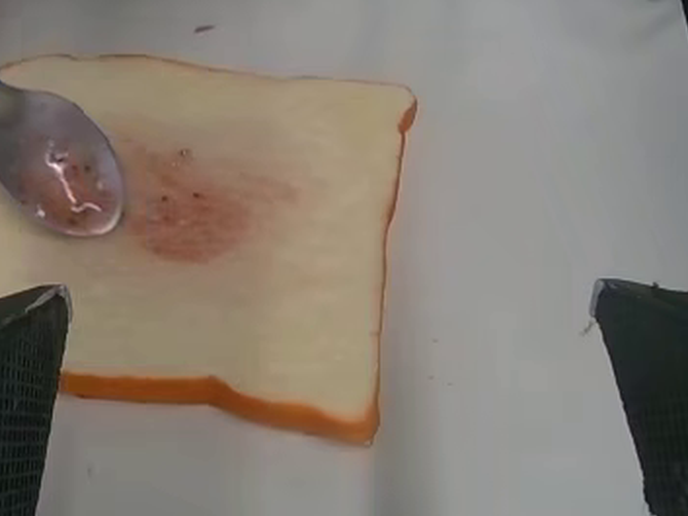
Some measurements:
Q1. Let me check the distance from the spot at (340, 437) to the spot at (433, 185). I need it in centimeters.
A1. Looks like 8.2 cm.

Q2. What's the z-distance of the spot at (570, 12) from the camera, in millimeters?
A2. I'd estimate 271 mm.

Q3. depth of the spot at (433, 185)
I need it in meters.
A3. About 0.228 m.

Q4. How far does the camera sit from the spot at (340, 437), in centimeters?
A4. Around 18.3 cm.

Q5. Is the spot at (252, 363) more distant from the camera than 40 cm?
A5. no

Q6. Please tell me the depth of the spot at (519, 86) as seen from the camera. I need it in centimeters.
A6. The depth is 25.1 cm.

